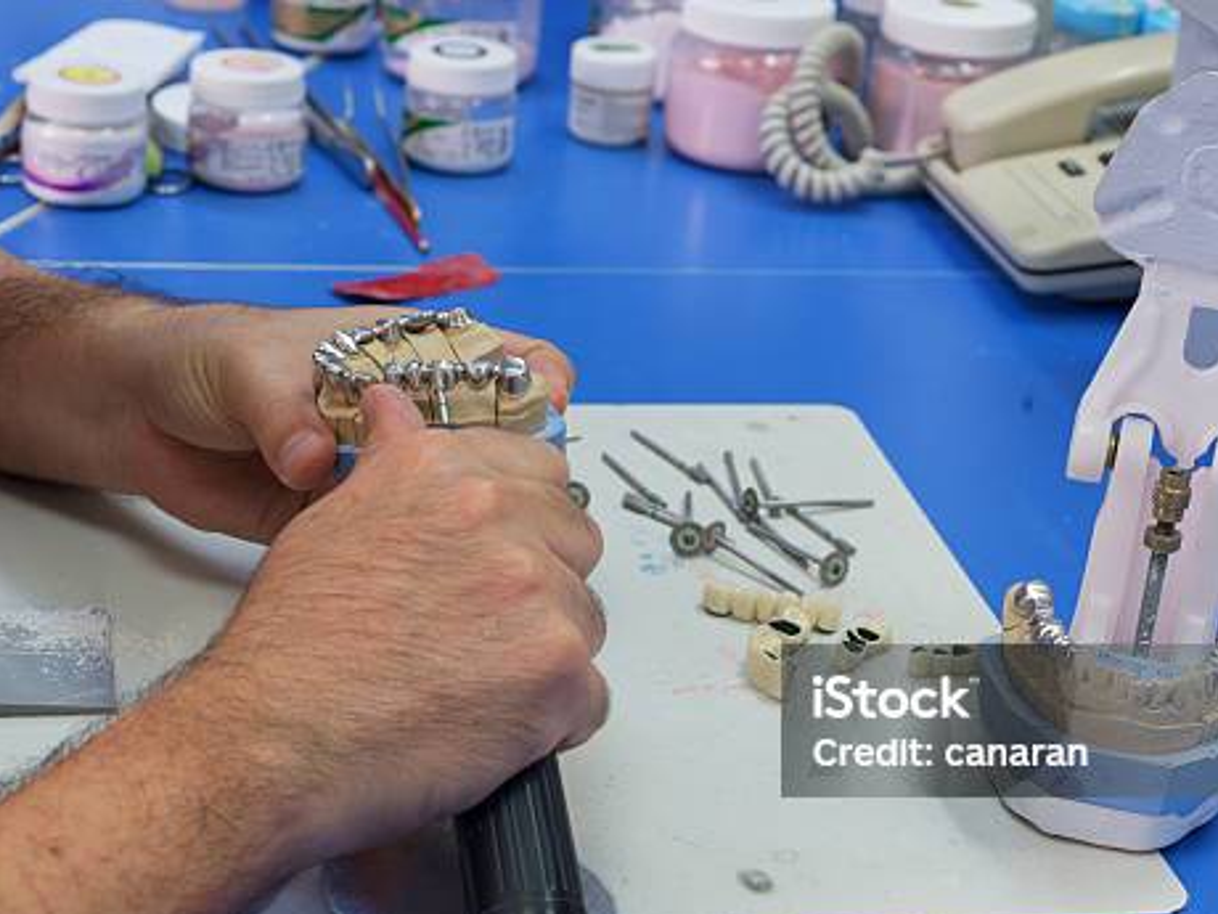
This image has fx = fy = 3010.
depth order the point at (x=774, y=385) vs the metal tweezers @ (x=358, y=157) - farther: metal tweezers @ (x=358, y=157)
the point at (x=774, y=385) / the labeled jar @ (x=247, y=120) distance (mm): 249
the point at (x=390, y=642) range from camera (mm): 756
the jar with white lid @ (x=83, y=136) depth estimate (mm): 1094
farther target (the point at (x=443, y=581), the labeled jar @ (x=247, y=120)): labeled jar @ (x=247, y=120)
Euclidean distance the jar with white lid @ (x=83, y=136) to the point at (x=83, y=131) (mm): 3
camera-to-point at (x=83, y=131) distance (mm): 1097
